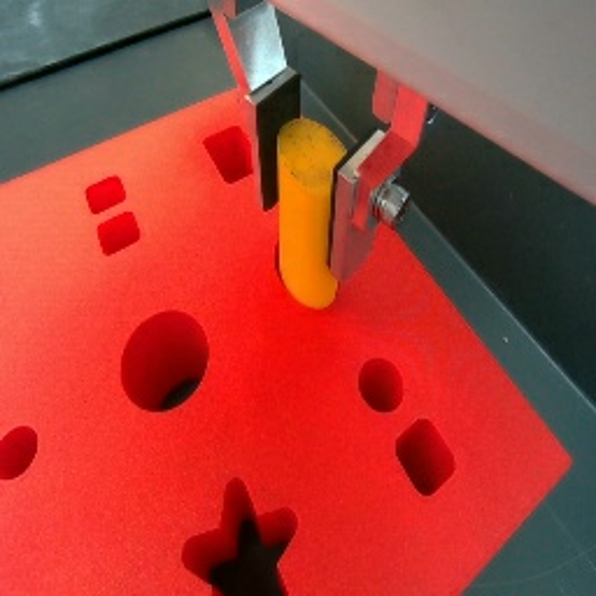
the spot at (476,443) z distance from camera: 13.6 cm
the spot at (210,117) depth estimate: 22.3 cm
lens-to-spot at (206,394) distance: 14.2 cm
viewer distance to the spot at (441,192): 24.5 cm
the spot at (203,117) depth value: 22.3 cm
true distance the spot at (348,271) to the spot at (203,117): 13.9 cm
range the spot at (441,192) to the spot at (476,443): 14.9 cm
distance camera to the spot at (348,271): 13.3 cm
